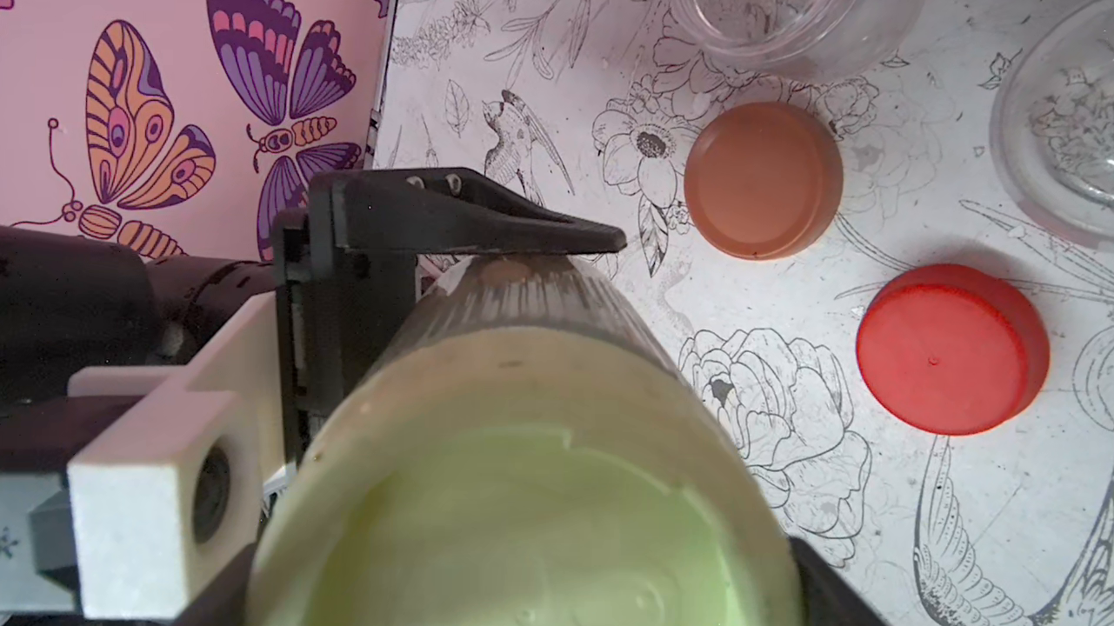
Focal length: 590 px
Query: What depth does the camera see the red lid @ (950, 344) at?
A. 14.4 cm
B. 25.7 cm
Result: B.
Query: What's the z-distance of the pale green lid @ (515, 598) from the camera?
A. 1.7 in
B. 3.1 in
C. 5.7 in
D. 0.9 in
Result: B.
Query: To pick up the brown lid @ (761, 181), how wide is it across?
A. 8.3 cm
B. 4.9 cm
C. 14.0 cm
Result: A.
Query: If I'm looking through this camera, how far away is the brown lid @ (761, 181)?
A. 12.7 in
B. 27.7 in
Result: A.
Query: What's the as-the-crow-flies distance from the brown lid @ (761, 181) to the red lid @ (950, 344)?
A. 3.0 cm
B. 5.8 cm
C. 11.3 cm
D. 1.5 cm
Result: C.
